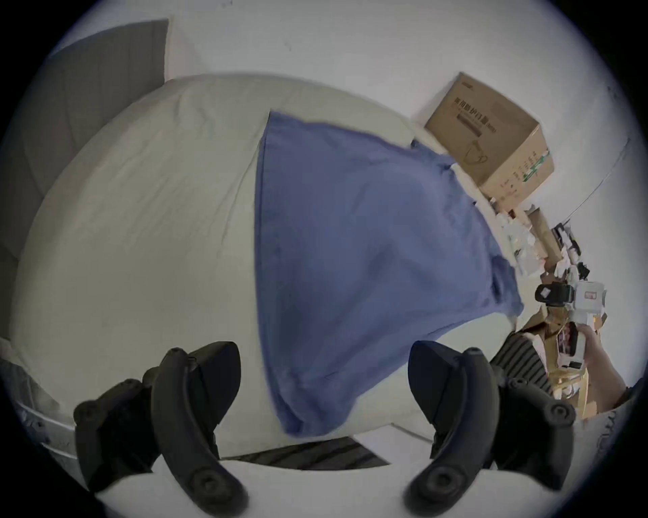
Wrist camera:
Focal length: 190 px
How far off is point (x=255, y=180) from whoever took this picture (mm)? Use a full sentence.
Looking through the camera, point (x=255, y=180) is about 225 mm away.

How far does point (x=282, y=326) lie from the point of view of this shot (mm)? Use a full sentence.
Judging by eye, point (x=282, y=326) is 161 mm from the camera.

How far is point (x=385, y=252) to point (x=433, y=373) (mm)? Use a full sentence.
The vector from point (x=385, y=252) to point (x=433, y=373) has a length of 180 mm.

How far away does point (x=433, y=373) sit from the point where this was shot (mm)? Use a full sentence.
The camera is separated from point (x=433, y=373) by 68 mm.

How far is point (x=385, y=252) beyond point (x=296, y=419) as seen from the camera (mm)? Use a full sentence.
With point (x=296, y=419) set to zero depth, point (x=385, y=252) sits at 110 mm.

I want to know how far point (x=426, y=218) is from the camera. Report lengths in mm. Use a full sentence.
In this image, the depth of point (x=426, y=218) is roughly 307 mm.

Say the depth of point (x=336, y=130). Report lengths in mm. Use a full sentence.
Measured from the camera, point (x=336, y=130) is 372 mm away.

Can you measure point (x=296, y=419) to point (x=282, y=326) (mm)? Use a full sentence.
The estimated distance from point (x=282, y=326) to point (x=296, y=419) is 86 mm.

